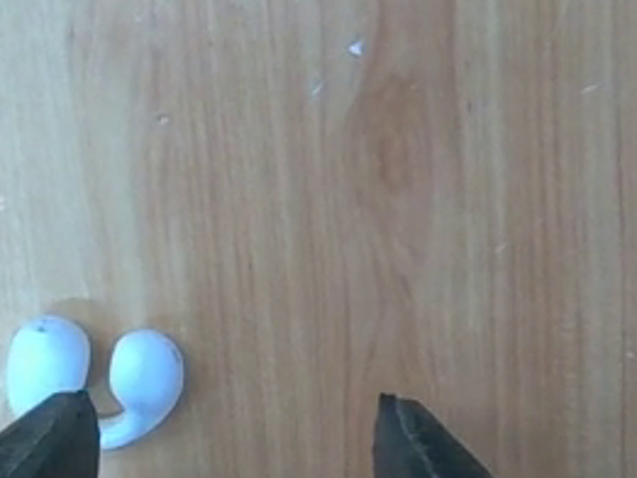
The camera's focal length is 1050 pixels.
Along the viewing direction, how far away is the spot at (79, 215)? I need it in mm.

171 mm

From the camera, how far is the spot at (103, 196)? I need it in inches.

6.7 in

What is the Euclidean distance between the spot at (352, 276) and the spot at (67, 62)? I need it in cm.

5.8 cm

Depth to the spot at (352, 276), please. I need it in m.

0.172 m

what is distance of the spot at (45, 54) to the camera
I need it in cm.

16.8 cm

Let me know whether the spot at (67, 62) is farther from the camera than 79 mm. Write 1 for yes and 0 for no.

1

